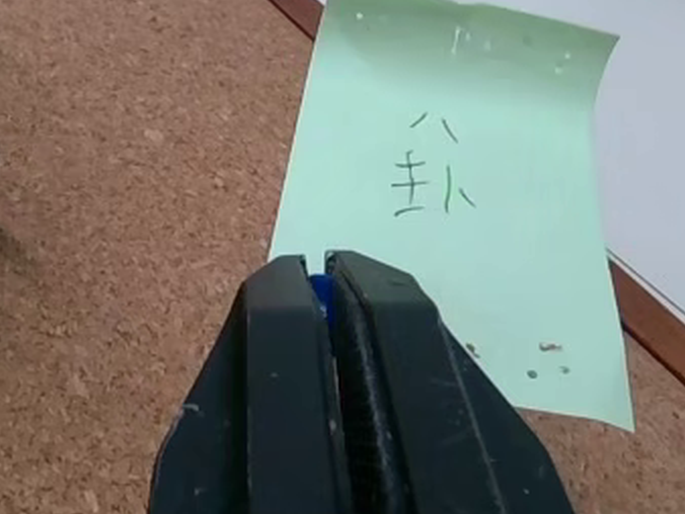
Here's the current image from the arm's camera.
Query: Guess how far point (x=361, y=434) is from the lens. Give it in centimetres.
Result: About 7.0 centimeters.
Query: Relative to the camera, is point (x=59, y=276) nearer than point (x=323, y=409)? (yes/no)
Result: No.
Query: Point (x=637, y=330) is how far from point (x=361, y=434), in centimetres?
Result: That's roughly 18.3 centimeters.
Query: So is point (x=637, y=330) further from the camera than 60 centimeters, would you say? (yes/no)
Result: No.
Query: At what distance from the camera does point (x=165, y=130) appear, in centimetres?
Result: Looks like 22.7 centimeters.
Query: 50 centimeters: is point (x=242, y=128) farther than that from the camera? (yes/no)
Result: No.
